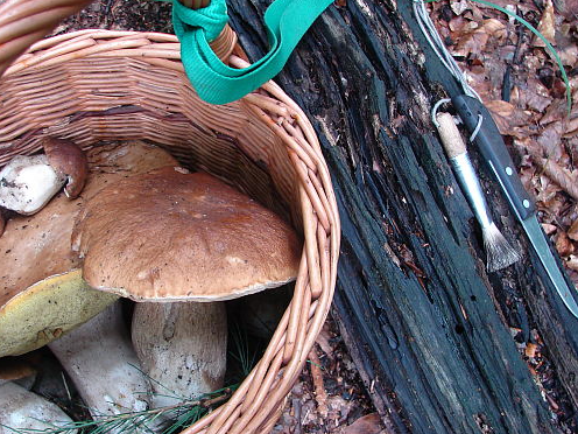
Quick check: width of the porcini mushroom at column 182, row 267?
14.7 centimeters
depth check: the mushroom brush vs the porcini mushroom at column 182, row 267, which is farther
the mushroom brush
How far off is the knife from whoever took this picture?
60.1 centimeters
Let me know the length of the mushroom brush.
12.6 centimeters
